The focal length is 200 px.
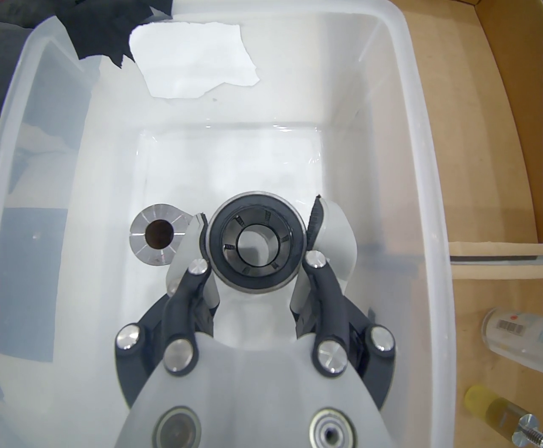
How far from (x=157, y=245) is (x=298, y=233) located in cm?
8.4

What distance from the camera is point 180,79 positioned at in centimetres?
13.6

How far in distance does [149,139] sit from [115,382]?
0.209 metres

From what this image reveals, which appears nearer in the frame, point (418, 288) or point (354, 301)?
point (418, 288)

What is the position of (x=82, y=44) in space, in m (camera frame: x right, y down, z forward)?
(-0.105, -0.099, 0.106)

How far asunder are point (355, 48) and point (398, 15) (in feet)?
0.086

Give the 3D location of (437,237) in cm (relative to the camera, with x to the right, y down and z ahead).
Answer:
(6.7, 0.9, 7.5)

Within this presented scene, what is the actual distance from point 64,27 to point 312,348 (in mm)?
191

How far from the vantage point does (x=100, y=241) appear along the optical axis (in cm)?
16.3

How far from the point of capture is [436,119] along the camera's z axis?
18.5 cm

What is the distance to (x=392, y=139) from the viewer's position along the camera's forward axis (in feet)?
0.309

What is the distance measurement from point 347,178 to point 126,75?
0.168 meters

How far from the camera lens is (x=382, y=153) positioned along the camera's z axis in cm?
10.3

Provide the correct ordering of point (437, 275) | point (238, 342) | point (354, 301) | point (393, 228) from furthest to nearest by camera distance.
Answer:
point (238, 342)
point (354, 301)
point (393, 228)
point (437, 275)

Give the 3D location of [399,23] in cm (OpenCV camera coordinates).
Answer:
(6.6, -9.4, 8.9)

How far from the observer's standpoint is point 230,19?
0.326ft

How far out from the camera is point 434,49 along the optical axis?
198 millimetres

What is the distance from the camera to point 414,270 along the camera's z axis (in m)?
0.080

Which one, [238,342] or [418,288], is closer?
[418,288]

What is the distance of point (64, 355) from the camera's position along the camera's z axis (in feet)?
0.489

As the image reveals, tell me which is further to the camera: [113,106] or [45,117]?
[113,106]

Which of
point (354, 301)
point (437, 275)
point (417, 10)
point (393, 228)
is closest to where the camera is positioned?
point (437, 275)
